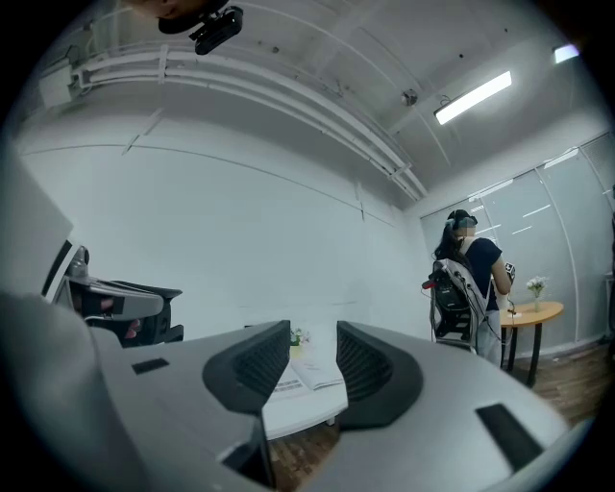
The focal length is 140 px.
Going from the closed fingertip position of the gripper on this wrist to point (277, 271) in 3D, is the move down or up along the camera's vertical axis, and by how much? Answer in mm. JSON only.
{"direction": "down", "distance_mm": 111}

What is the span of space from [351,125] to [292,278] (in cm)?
164.2

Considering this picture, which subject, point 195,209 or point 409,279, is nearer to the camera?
point 195,209

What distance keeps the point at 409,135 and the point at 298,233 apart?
2846mm

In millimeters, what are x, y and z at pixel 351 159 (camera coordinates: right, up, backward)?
(675, 1462, -2097)

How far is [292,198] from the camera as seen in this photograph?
1265mm

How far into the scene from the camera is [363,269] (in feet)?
4.871

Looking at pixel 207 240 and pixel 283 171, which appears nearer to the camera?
pixel 207 240

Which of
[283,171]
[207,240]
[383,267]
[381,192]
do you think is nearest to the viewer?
[207,240]

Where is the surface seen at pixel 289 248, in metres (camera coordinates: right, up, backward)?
(-0.155, 0.002, -1.116)

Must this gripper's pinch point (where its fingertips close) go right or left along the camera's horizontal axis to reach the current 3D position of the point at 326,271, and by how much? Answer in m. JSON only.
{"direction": "right", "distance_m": 0.149}

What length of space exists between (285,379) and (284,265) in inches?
28.10

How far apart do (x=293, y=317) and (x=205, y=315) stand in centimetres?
58.0

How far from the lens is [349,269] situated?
137.4 centimetres

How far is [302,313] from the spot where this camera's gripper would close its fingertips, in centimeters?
100.7

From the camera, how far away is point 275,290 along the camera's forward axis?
970 mm

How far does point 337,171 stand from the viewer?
5.824ft

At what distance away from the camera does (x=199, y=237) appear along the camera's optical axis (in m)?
0.803

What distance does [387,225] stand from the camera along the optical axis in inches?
80.49

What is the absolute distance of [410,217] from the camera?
240.6cm

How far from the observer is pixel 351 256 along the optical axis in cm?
143.7

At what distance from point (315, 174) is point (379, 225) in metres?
1.103

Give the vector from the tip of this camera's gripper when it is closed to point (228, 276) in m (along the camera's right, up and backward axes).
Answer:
(-0.510, -0.122, -0.735)

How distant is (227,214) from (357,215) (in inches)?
55.39

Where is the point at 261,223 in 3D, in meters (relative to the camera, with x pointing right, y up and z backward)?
(-0.361, 0.190, -1.054)

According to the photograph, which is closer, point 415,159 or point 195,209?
point 195,209

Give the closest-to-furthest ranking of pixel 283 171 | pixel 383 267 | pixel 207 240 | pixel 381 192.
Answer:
pixel 207 240 → pixel 283 171 → pixel 383 267 → pixel 381 192
